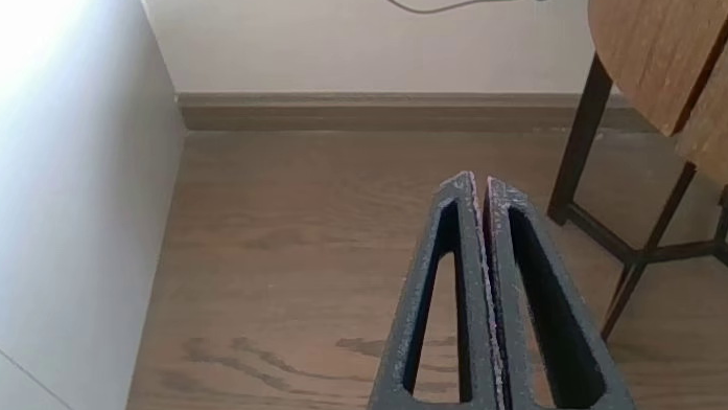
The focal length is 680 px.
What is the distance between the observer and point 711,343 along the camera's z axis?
2.820 feet

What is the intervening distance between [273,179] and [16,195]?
467 millimetres

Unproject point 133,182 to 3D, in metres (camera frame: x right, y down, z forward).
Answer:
(-0.296, -0.028, 0.896)

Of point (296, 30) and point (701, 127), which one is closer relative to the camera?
point (701, 127)

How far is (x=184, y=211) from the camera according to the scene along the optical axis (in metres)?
1.038

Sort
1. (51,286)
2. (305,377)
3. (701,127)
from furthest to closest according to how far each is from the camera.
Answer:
(305,377), (51,286), (701,127)

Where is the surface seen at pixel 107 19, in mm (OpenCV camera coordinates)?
(-300, -216, 821)

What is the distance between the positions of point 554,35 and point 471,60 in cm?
12.4

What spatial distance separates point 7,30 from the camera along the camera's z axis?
62.3 cm

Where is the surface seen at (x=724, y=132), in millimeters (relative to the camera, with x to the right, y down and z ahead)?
(261, -53, 474)

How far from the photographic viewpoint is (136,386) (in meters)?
0.880

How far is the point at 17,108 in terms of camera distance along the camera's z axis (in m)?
0.638

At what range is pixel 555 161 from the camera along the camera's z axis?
1.061 m

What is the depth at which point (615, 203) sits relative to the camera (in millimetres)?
1002

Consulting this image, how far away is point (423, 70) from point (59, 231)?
0.555 metres

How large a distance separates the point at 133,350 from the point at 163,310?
0.234ft

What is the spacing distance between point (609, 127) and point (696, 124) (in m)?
0.609

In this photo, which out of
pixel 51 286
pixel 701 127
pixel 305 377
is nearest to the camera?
pixel 701 127

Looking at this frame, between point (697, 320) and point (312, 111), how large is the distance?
2.130 ft

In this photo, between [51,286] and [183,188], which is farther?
[183,188]

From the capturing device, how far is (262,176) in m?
1.075

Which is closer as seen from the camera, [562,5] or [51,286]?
[51,286]

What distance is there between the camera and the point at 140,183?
92.0 centimetres
